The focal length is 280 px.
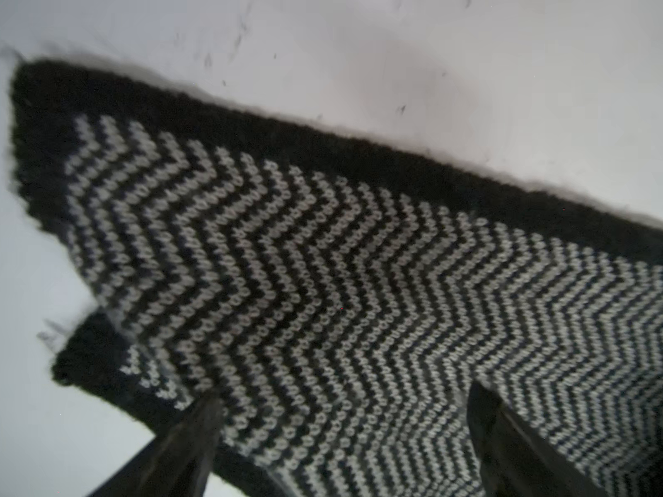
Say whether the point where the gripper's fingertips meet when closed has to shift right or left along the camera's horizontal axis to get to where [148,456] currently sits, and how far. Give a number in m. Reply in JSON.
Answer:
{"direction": "left", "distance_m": 0.047}

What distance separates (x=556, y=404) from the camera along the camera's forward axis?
0.14m

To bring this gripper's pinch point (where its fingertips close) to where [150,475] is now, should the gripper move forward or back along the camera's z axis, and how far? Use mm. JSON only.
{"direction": "back", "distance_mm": 32}

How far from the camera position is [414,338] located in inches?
5.25

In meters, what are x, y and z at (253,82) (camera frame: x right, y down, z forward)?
(-0.031, -0.063, 0.113)

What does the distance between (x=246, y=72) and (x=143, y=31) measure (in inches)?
1.58

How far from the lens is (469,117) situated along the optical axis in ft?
0.39

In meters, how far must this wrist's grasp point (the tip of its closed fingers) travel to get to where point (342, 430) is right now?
0.05

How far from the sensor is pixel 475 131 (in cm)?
11.9

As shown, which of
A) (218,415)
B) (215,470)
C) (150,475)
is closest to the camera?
(150,475)

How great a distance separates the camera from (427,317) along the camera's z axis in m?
0.13

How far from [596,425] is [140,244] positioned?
24.2 cm

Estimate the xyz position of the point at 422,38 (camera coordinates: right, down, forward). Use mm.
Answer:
(38, -81, 112)

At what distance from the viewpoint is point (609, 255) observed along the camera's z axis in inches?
5.10

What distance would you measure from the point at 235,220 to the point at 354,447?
0.382 ft

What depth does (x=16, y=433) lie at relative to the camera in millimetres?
140

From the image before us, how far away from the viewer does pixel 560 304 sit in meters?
0.13

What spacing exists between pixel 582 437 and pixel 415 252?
0.14 meters

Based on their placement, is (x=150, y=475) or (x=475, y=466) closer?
(x=150, y=475)

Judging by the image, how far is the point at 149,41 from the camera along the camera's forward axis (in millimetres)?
110

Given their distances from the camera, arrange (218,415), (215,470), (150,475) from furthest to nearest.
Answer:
1. (215,470)
2. (218,415)
3. (150,475)

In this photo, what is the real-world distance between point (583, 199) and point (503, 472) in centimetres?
11.8

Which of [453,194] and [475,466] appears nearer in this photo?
[453,194]

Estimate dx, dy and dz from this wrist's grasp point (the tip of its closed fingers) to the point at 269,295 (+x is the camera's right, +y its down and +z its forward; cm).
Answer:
(-3.2, -2.9, 3.1)

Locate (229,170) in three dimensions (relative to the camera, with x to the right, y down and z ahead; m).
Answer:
(-0.042, -0.030, 0.118)

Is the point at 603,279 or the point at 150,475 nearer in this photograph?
the point at 150,475

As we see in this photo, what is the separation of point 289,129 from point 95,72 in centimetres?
7.6
